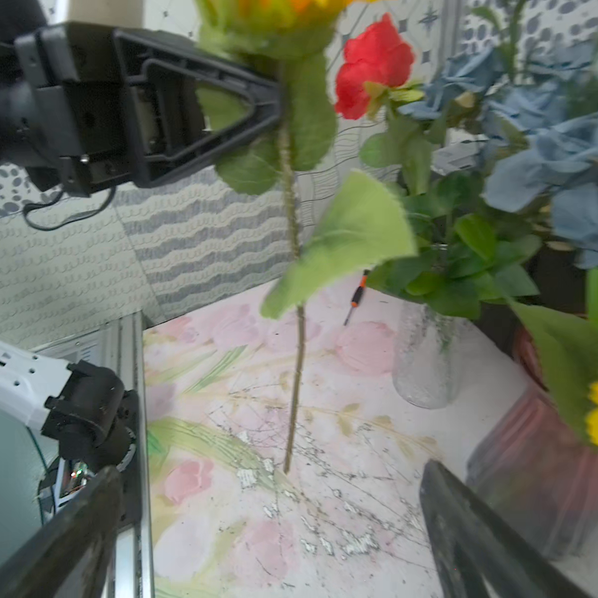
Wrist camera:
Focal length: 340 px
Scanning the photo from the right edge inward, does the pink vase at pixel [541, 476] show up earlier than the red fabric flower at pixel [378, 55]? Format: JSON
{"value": "yes"}

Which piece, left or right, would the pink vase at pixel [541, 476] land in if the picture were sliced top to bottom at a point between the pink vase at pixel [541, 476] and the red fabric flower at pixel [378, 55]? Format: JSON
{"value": "right"}

